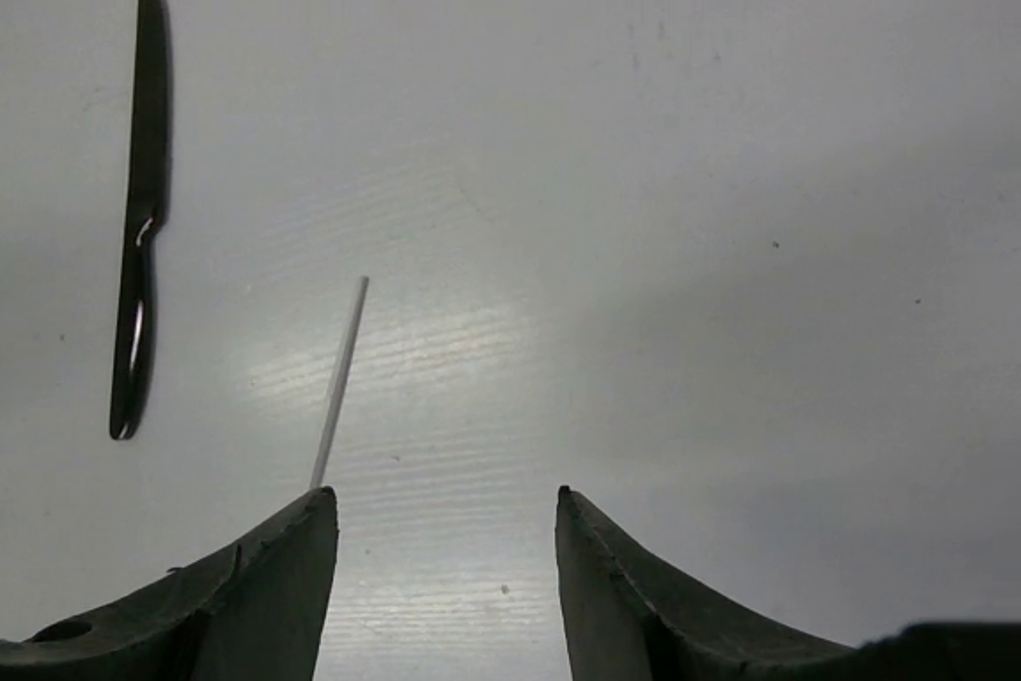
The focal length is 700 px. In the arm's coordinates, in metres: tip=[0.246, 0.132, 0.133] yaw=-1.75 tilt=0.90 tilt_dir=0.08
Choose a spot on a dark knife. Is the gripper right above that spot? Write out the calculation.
Dark knife: at (153, 57)
Spot straight below the gripper: (559, 463)
Gap right in the image: about -0.182 m
Gap up in the image: about 0.180 m
Image right, in the arm's axes = (cos(yaw), sin(yaw)) = (cos(-1.75), sin(-1.75)) = (-0.178, -0.984)
Image up, in the arm's axes = (-sin(yaw), cos(yaw)) = (0.984, -0.178)
Move = gap right * image right + gap up * image up = -0.182 * (-0.178, -0.984) + 0.180 * (0.984, -0.178) = (0.210, 0.147) m
Goal = tip + move = (0.246, 0.132) + (0.210, 0.147) = (0.456, 0.279) m
Distance to move = sqrt(0.210^2 + 0.147^2) = 0.256 m
Lined up (within 0.02 m)? 0.256 >= 0.02, so no
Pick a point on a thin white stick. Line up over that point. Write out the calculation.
Thin white stick: at (337, 389)
Spot straight below the gripper: (559, 463)
Gap right in the image: about -0.093 m
Gap up in the image: about 0.030 m
Image right, in the arm's axes = (cos(yaw), sin(yaw)) = (cos(-1.75), sin(-1.75)) = (-0.178, -0.984)
Image up, in the arm's axes = (-sin(yaw), cos(yaw)) = (0.984, -0.178)
Move = gap right * image right + gap up * image up = -0.093 * (-0.178, -0.984) + 0.030 * (0.984, -0.178) = (0.046, 0.086) m
Goal = tip + move = (0.246, 0.132) + (0.046, 0.086) = (0.292, 0.218) m
Distance to move = sqrt(0.046^2 + 0.086^2) = 0.098 m
Lined up before moving (within 0.02 m)? 0.098 >= 0.02, so no
